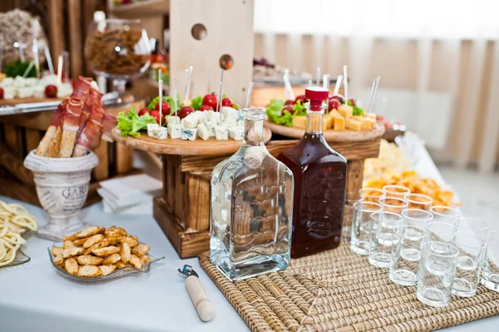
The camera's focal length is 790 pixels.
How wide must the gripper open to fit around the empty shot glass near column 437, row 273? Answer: 5.2 centimeters.
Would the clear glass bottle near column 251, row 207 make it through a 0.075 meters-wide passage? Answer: Nope.
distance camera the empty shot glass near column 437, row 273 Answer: 110.8 centimeters.
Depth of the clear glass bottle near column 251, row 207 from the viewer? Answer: 115.1 centimeters.
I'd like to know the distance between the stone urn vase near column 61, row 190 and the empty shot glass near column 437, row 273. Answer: 60.2 centimeters.
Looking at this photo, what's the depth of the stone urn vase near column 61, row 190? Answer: 128.1 centimeters.
